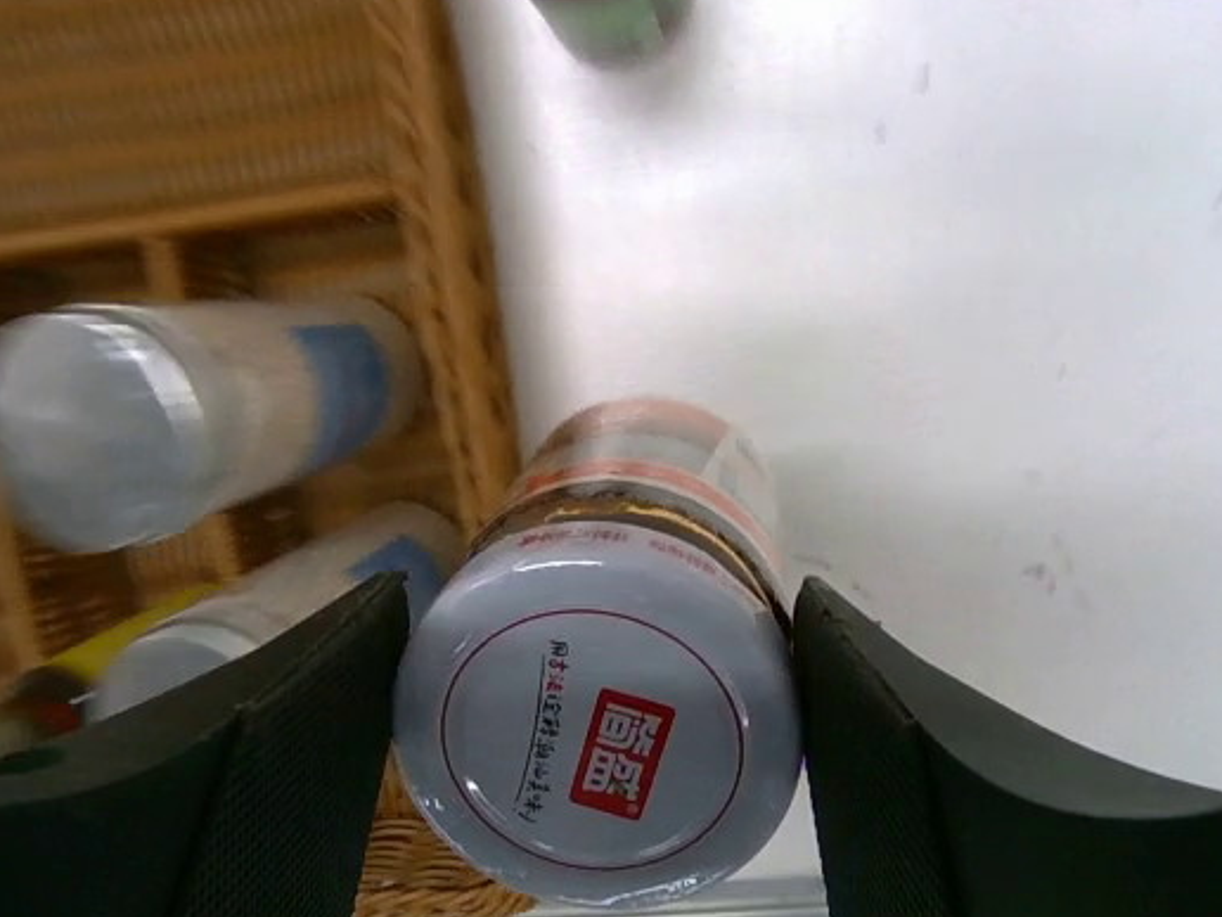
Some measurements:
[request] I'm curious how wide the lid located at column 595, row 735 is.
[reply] around 56 millimeters
